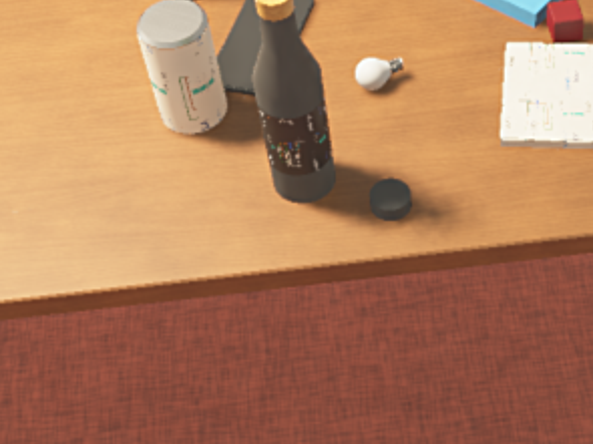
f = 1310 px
Can you tell how far the surface at (71,33) is from the camera?
approximately 1.41 m
Can you tell how far the cube at (565,21) is from the camera?
approximately 1.30 m
Can you tell how far the surface at (569,1) is from the camera?
approximately 1.32 m
Can you tell how far the surface at (521,79) is from the camera?
approximately 1.28 m
Can you tell how far the surface at (324,195) is from the camera?
approximately 1.23 m
Can you tell how far the surface at (157,53) is from the camera?
approximately 1.21 m
How far is the cube at (565,21) located from the surface at (157,53)?
approximately 0.40 m
Distance between the surface at (521,79) and the surface at (569,1) please
approximately 0.10 m
